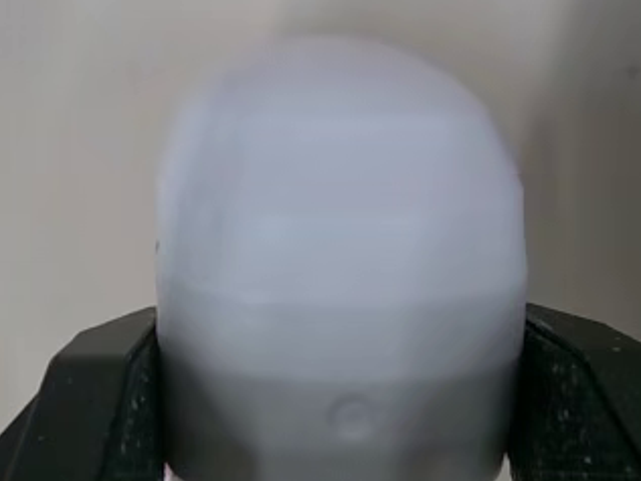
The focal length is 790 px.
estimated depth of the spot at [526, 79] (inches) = 5
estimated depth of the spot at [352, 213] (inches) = 3
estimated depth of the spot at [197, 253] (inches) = 3
